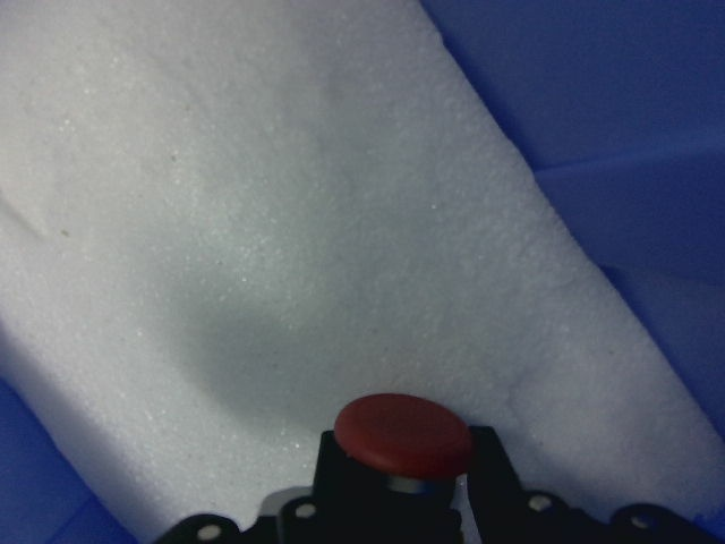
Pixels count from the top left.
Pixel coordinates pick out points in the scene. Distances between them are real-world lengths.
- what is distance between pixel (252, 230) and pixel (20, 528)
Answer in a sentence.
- The actual distance between pixel (252, 230) and pixel (20, 528) is close to 103 millimeters.
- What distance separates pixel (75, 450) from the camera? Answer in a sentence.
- In camera coordinates, pixel (75, 450) has a depth of 164 millimeters.
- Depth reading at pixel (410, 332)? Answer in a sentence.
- The distance between the lens and pixel (410, 332) is 158 millimeters.
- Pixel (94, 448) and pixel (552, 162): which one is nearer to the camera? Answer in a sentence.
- Looking at pixel (94, 448) and pixel (552, 162), the camera sits closer to pixel (552, 162).
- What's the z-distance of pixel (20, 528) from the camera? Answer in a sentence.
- The estimated depth of pixel (20, 528) from the camera is 142 millimeters.
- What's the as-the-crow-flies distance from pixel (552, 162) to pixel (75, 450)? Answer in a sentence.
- As the crow flies, pixel (552, 162) to pixel (75, 450) is 165 millimeters.
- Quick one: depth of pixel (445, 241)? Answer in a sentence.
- Looking through the camera, pixel (445, 241) is about 155 millimeters away.
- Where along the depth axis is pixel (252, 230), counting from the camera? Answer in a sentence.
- The range from the camera to pixel (252, 230) is 155 millimeters.
